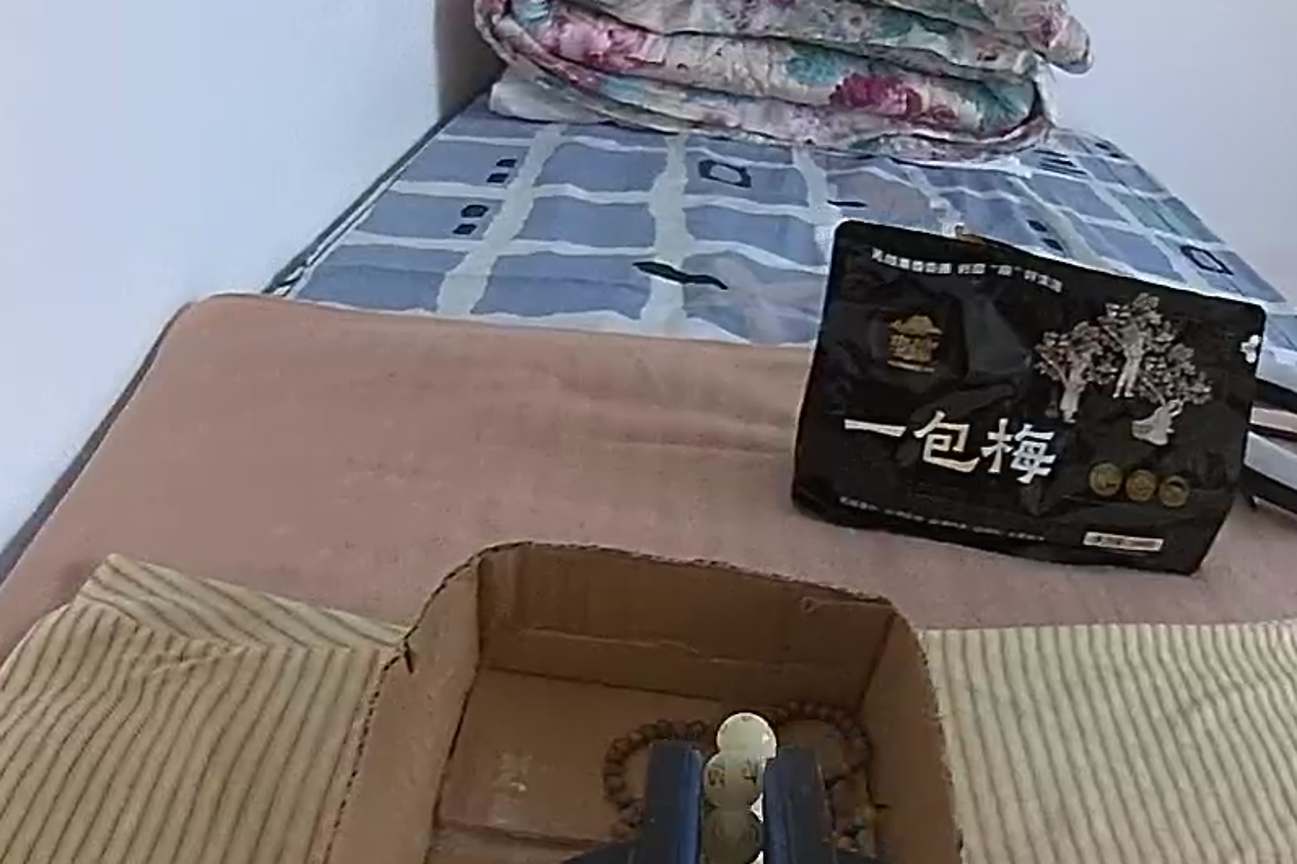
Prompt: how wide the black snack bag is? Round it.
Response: 15 centimetres

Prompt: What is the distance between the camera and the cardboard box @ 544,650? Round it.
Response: 38 centimetres

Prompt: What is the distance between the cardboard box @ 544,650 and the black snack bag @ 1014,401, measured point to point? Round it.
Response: 26 centimetres

